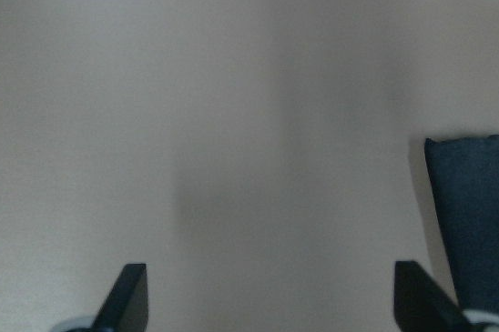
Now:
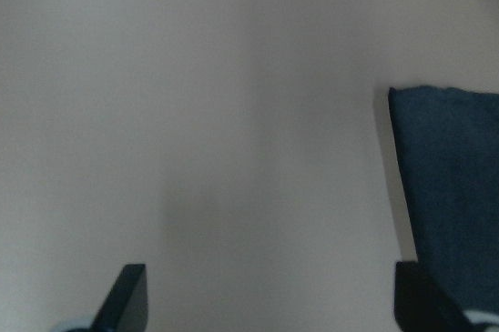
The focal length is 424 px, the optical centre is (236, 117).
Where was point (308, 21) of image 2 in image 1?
[335, 64]
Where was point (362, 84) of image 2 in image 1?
[397, 134]
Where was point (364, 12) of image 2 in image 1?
[398, 51]
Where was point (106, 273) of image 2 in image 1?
out of view
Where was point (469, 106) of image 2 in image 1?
out of view
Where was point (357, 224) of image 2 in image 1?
hidden
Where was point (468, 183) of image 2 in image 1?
out of view
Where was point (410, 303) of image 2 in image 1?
on the gripper
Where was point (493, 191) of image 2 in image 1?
out of view
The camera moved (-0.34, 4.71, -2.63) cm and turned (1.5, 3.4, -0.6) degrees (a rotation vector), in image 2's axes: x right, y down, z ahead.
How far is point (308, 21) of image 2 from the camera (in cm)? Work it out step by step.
In image 1: (335, 64)
Lens distortion: small
Without the rotation = (335, 64) rotated by (-1.5, -3.4, 0.6) degrees = (309, 77)
Parallax in y = 77 − 21 = 56 px
Pixels from centre = 77 − 117 = -40 px
Depth = (focal length × move down − pixels from centre × move ahead) / parallax = (424 × 4.71 − (-40) × (-2.63)) / 56 = (1997.04 − 105.2) / 56 = 1891.84 / 56 = 33.8 cm
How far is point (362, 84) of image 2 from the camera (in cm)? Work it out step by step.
In image 1: (397, 134)
Lens distortion: small
Without the rotation = (397, 134) rotated by (-1.5, -3.4, 0.6) degrees = (369, 146)
Parallax in y = 146 − 84 = 62 px
Pixels from centre = 146 − 117 = 29 px
Depth = (focal length × move down − pixels from centre × move ahead) / parallax = (424 × 4.71 − 29 × (-2.63)) / 62 = (1997.04 − (-76.27)) / 62 = 2073.31 / 62 = 33.4 cm
